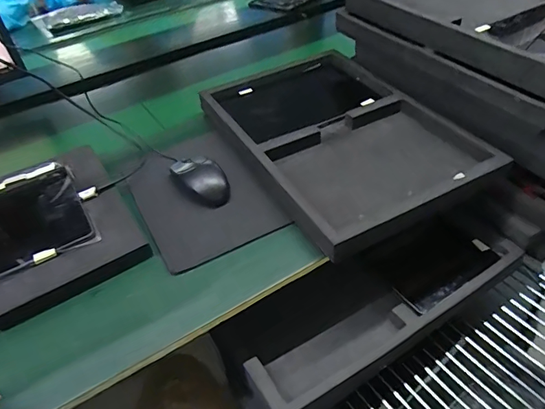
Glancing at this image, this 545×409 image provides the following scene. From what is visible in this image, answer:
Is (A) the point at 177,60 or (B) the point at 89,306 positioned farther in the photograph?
(A) the point at 177,60

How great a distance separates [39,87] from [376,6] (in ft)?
2.165

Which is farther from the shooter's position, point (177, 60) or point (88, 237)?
point (177, 60)

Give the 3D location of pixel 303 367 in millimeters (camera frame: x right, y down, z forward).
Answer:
(40, 207, 551)

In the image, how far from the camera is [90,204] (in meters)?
0.573

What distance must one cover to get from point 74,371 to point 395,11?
26.78 inches

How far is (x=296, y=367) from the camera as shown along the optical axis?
1.803 feet

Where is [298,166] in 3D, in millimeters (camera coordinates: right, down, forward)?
(37, -55, 629)

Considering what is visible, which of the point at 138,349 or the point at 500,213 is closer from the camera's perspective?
the point at 138,349

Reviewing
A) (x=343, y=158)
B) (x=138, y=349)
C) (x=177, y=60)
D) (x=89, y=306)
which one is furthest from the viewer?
(x=177, y=60)

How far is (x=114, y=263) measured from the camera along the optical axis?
0.516 m

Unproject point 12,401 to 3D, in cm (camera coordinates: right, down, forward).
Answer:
(-24.9, 18.9, 41.7)

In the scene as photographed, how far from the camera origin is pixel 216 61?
1.057 metres

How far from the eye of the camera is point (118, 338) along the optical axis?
45.6cm

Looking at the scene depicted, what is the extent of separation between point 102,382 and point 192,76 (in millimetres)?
783

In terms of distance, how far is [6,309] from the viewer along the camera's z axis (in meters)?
0.477

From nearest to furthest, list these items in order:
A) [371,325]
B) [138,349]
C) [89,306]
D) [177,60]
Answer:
[138,349] < [89,306] < [371,325] < [177,60]

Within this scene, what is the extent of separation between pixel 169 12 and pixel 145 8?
93 mm

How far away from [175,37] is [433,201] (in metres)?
0.858

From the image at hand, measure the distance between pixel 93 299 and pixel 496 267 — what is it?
1.751 ft

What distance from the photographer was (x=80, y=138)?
757 mm

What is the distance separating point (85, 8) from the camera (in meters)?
1.216

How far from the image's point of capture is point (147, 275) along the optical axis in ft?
1.692
